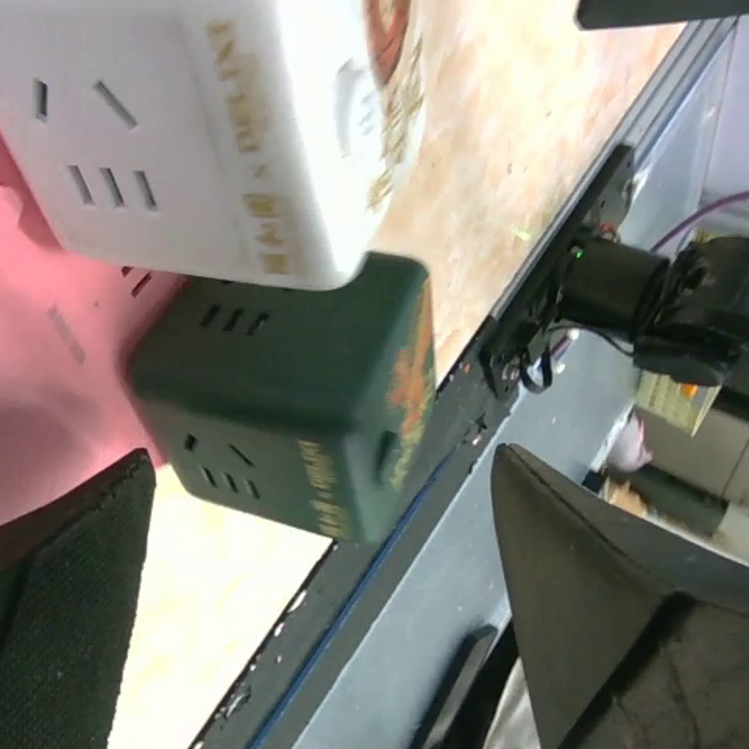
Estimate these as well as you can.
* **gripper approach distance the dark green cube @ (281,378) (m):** 0.012
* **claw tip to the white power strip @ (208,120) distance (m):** 0.081
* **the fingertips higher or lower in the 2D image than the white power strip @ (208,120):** lower
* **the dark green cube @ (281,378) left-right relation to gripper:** left
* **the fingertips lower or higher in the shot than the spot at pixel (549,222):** lower
